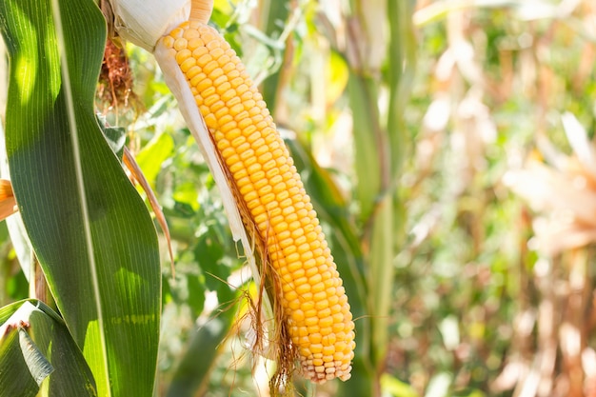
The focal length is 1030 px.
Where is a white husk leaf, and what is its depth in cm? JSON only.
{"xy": [210, 157], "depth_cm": 49.2}
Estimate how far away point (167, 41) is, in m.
0.499
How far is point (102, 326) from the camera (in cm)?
50.7
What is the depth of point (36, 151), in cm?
49.3
